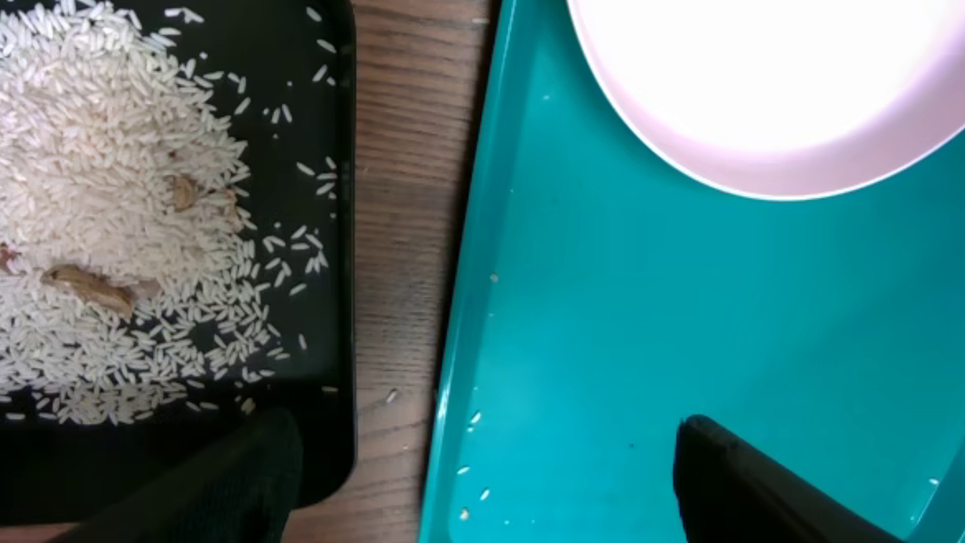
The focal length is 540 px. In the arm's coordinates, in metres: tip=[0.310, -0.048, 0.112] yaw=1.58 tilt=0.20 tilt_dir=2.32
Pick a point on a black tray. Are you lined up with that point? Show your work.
Black tray: at (50, 471)
Where the gripper would land: (442, 236)
Gap right in the picture ≈ -0.148 m
Gap up in the picture ≈ -0.081 m
Picture right, in the arm's axes = (cos(yaw), sin(yaw)) = (cos(1.58), sin(1.58)) = (-0.009, 1.000)
Picture up, in the arm's axes = (-sin(yaw), cos(yaw)) = (-1.000, -0.009)
Move = gap right * picture right + gap up * picture up = -0.148 * (-0.009, 1.000) + (-0.081) * (-1.000, -0.009) = (0.082, -0.147) m
New position = tip + move = (0.310, -0.048) + (0.082, -0.147) = (0.392, -0.195) m
Distance to move = sqrt(0.082^2 + (-0.147)^2) = 0.168 m
Lined up (within 0.02 m)? 0.168 >= 0.02, so no
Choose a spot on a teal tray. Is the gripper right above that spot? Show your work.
Teal tray: at (665, 301)
Where the gripper would land: (442, 236)
Gap right in the picture ≈ 0.095 m
Gap up in the picture ≈ -0.032 m
Picture right, in the arm's axes = (cos(yaw), sin(yaw)) = (cos(1.58), sin(1.58)) = (-0.009, 1.000)
Picture up, in the arm's axes = (-sin(yaw), cos(yaw)) = (-1.000, -0.009)
Move = gap right * picture right + gap up * picture up = 0.095 * (-0.009, 1.000) + (-0.032) * (-1.000, -0.009) = (0.031, 0.095) m
New position = tip + move = (0.310, -0.048) + (0.031, 0.095) = (0.341, 0.047) m
Distance to move = sqrt(0.031^2 + 0.095^2) = 0.100 m
Lined up (within 0.02 m)? 0.100 >= 0.02, so no
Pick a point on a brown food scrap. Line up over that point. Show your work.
Brown food scrap: at (65, 276)
Where the gripper would land: (442, 236)
Gap right in the picture ≈ -0.132 m
Gap up in the picture ≈ -0.008 m
Picture right, in the arm's axes = (cos(yaw), sin(yaw)) = (cos(1.58), sin(1.58)) = (-0.009, 1.000)
Picture up, in the arm's axes = (-sin(yaw), cos(yaw)) = (-1.000, -0.009)
Move = gap right * picture right + gap up * picture up = -0.132 * (-0.009, 1.000) + (-0.008) * (-1.000, -0.009) = (0.009, -0.132) m
New position = tip + move = (0.310, -0.048) + (0.009, -0.132) = (0.319, -0.180) m
Distance to move = sqrt(0.009^2 + (-0.132)^2) = 0.132 m
Lined up to begin with (within 0.02 m)? 0.132 >= 0.02, so no
